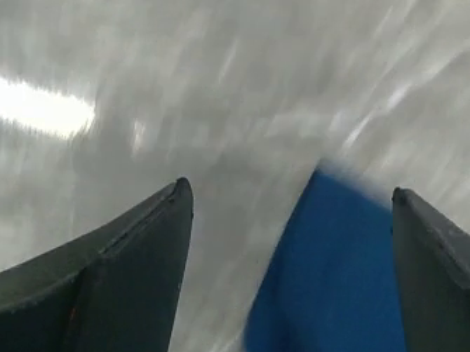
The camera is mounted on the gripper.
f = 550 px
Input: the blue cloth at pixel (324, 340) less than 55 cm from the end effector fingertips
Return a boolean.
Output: true
